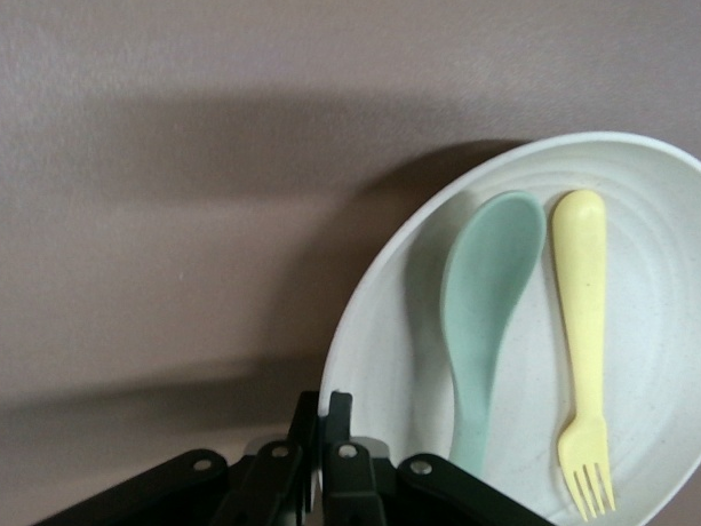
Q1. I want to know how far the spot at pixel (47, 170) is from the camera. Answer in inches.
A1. It's about 4.9 inches away.

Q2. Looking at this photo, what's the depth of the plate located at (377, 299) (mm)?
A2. Close to 155 millimetres.

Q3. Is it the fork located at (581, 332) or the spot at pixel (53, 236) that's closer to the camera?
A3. The spot at pixel (53, 236) is closer to the camera.

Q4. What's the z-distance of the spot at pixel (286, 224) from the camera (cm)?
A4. Depth: 14.9 centimetres.

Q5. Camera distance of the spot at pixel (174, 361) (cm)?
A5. Roughly 15.1 centimetres from the viewpoint.

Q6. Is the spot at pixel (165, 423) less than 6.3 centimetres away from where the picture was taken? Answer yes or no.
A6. No.

